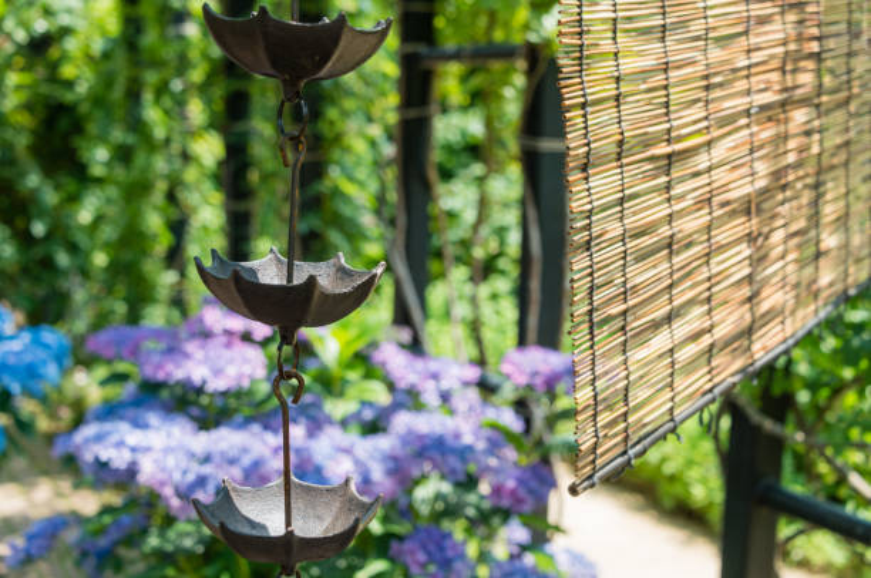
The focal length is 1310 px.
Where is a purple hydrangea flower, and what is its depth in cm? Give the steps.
Location: (204, 363)
Edges: (138, 362), (265, 363)
Apparent span = sqrt((265 - 138)**2 + (363 - 362)**2) = 127 px
Real span ~ 13.6 cm
Distance = focal length * real span / apparent span = 1310 * 13.6 / 127 = 140.3 cm
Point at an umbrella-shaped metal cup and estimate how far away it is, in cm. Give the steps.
Location: (292, 298)
Edges: (205, 285), (369, 293)
Apparent span = sqrt((369 - 205)**2 + (293 - 285)**2) = 164 px
Real span ~ 9.5 cm
Distance = focal length * real span / apparent span = 1310 * 9.5 / 164 = 75.9 cm
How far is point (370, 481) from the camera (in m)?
1.290
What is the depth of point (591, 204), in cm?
84.5
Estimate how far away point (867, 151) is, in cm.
121.0
